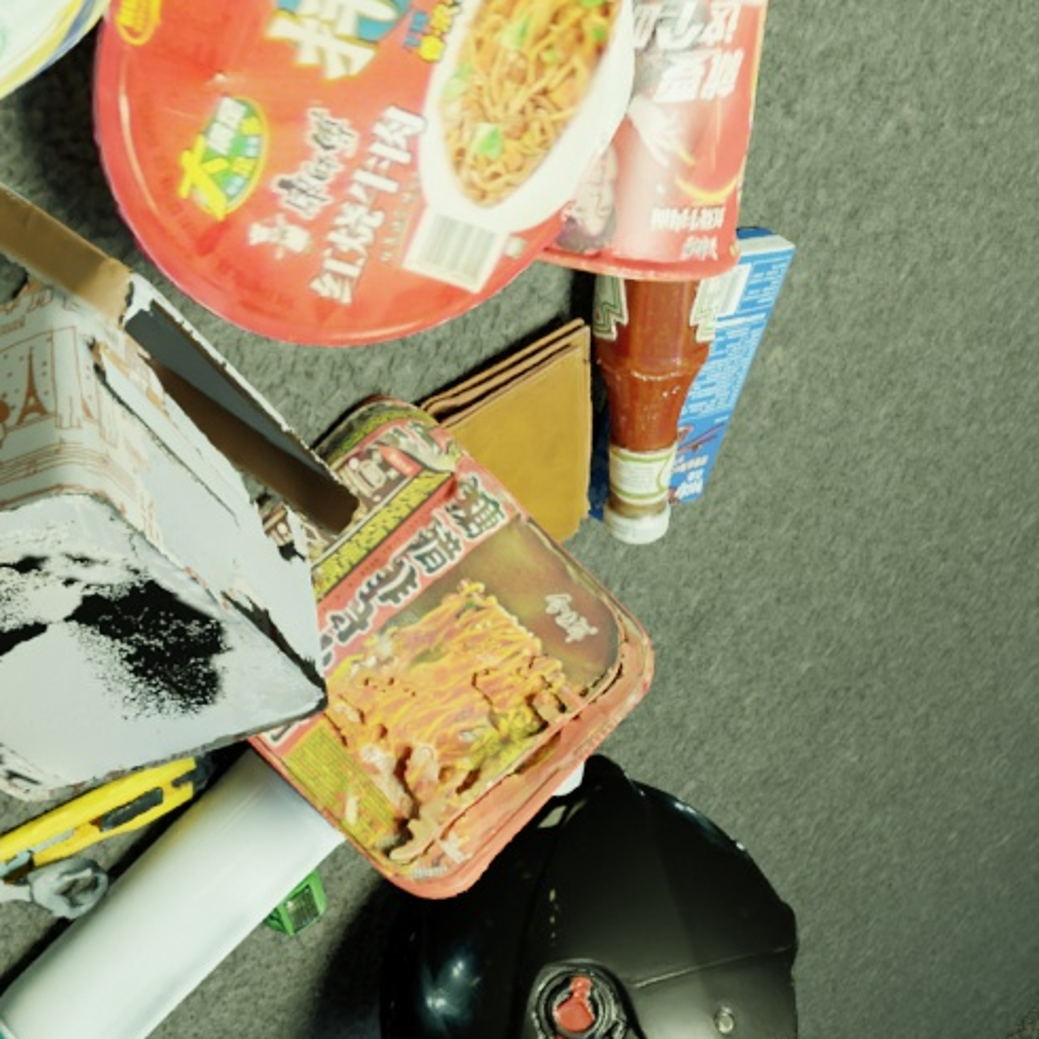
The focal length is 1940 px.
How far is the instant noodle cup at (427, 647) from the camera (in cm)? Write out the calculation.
Edge pixels: (320, 439), (620, 723)
True span ≈ 18.9 cm
Span in pixels = √((620 - 320)² + (723 - 439)²) = 413 px
Depth = focal length × true span / span in pixels = 1940 × 18.9 / 413 = 88.8 cm
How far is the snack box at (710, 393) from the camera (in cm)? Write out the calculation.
Edge pixels: (744, 227), (627, 542)
True span ≈ 17.8 cm
Span in pixels = √((744 - 627)² + (542 - 227)²) = 336 px
Depth = focal length × true span / span in pixels = 1940 × 17.8 / 336 = 102.8 cm
